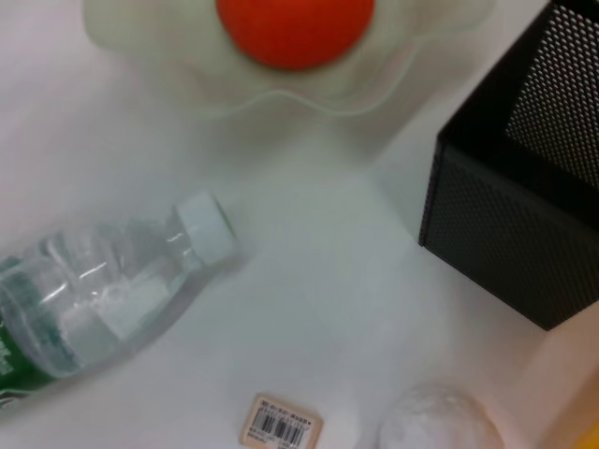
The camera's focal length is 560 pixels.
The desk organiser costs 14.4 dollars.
Q1. The bottle at [103, 300] vs the fruit plate at [186, 75], which is nearer the lens? Answer in JSON.
A1. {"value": "bottle"}

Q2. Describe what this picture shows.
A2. A white surface holds a clear plastic bottle lying on its side, a pale wavy-edged dish with a round red-orange item, a black mesh container, a small barcoded item and a whitish round object.

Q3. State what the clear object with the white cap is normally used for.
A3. It is normally used to hold a drink such as water.

Q4. Determine whether the surface at [401, 205] is positioned farther from the camera than the point at [440, 421]. Answer in JSON.
A4. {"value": true}

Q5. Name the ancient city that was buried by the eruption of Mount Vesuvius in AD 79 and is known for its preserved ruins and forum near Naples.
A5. The city was Pompeii.

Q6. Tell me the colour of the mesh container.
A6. The mesh container is black.

Q7. Going by depth from the camera, is the orange at [294, 29] the nearer one relative to the pen holder at [524, 214]? Answer in JSON.
A7. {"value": false}

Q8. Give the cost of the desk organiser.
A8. 14.4 dollars

Q9. Please tell me the depth of the surface at [317, 219] as seen from the camera. Report lengths in cm. Answer in JSON.
A9. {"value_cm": 28.9}

